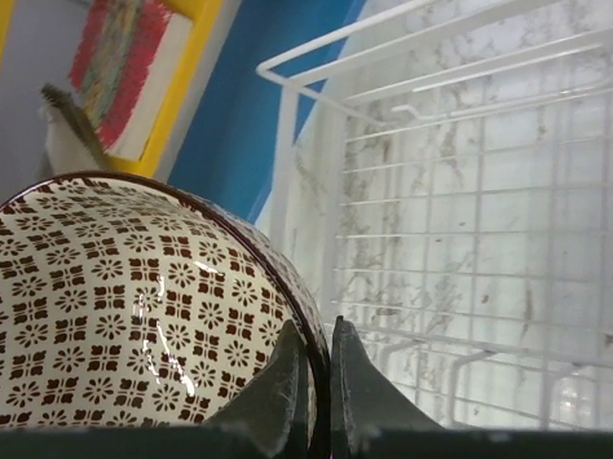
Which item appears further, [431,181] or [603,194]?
[431,181]

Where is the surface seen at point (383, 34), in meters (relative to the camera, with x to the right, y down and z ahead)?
(0.070, -0.177, 0.467)

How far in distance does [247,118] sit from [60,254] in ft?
1.467

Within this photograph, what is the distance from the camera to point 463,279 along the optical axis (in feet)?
1.197

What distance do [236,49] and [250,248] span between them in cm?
55.6

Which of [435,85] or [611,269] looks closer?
[611,269]

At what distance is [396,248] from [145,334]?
27.2cm

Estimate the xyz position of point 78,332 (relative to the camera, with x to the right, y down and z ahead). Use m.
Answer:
(-0.077, 0.035, 0.171)

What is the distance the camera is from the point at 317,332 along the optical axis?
4.82 inches

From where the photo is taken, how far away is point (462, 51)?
398 millimetres

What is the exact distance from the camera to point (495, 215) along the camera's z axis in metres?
0.355

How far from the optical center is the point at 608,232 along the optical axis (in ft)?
0.969

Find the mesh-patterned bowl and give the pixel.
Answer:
(113, 326)

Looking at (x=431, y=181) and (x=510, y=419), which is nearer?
(x=510, y=419)

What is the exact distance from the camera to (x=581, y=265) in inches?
12.04

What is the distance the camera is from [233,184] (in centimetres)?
59.0

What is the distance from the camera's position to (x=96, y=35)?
53.9cm
